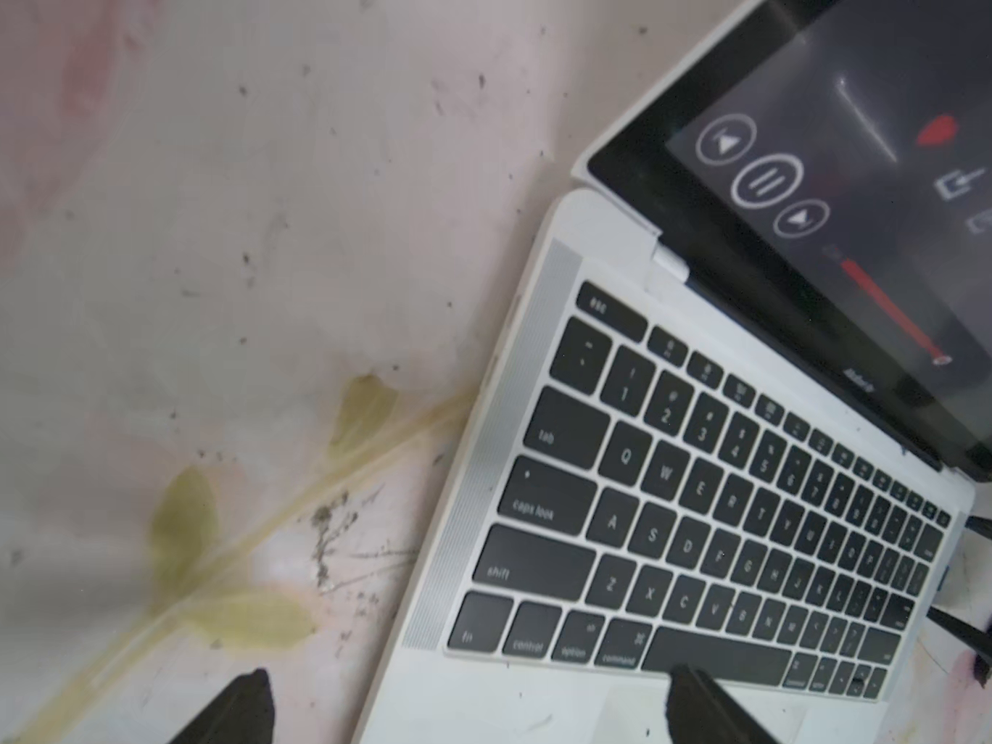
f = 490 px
(1) Should the camera swing left or right to bring the laptop toward the centre of the view?
Solution: Right.
(2) Counting everything to the gripper's right as seen by the camera, is the laptop one of the things counted?
Solution: Yes.
